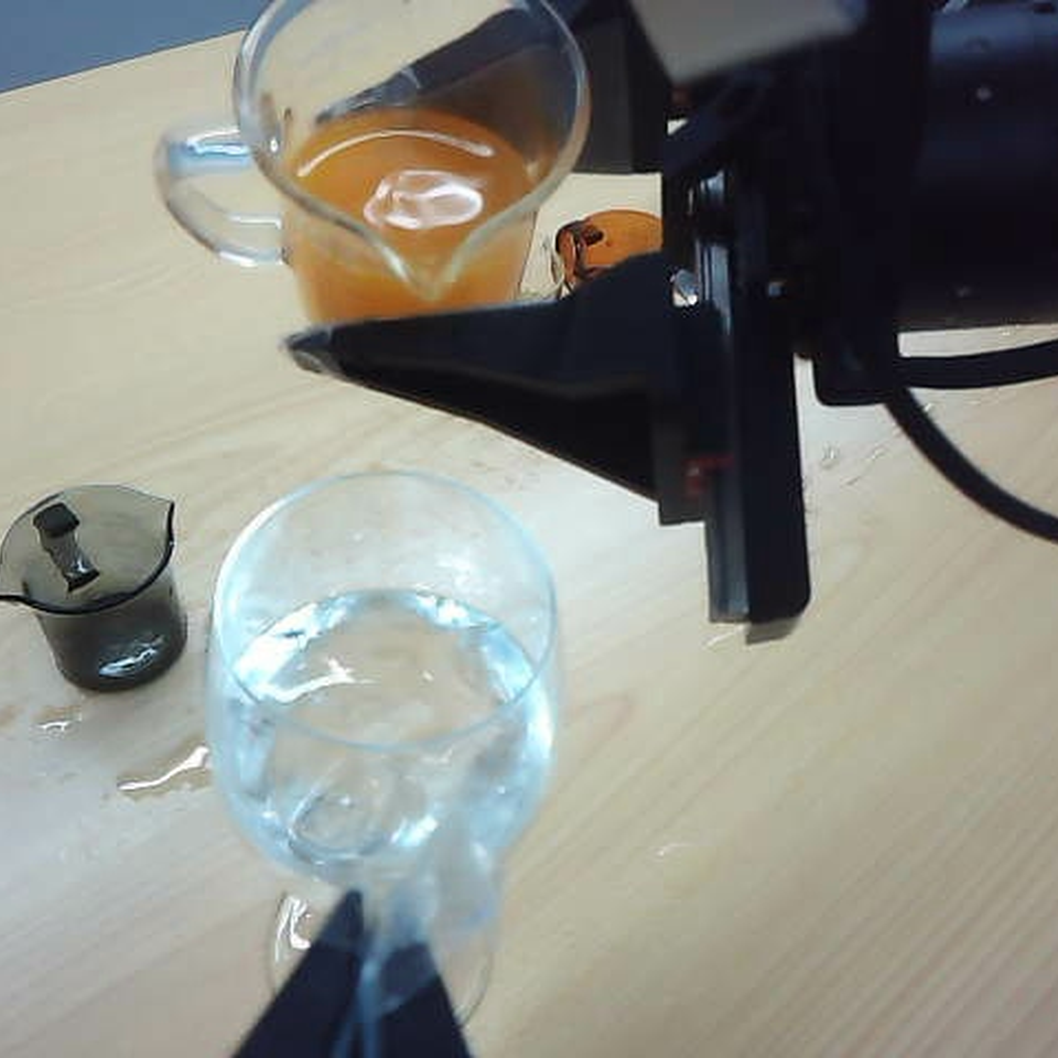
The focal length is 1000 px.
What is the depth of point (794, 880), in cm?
36.2
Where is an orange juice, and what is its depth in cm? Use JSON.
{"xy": [419, 175], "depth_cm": 18.5}
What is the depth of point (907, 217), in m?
0.164
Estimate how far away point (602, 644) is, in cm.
42.1
